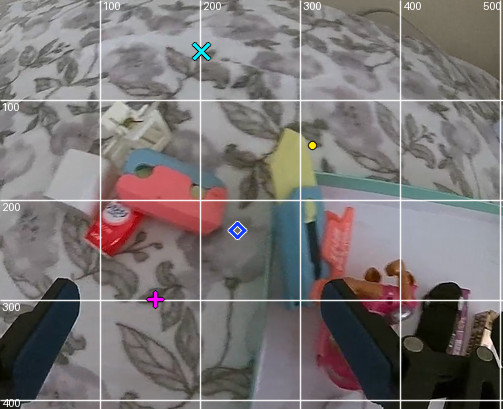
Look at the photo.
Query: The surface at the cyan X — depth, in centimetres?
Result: Approx. 27.3 cm.
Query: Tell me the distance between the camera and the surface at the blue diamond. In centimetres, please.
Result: Approx. 20.6 cm.
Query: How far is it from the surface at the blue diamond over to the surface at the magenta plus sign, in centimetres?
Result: Approx. 7.3 cm.
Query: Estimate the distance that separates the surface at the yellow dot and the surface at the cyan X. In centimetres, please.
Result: Approx. 14.9 cm.
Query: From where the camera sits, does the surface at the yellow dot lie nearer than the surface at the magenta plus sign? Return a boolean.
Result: False
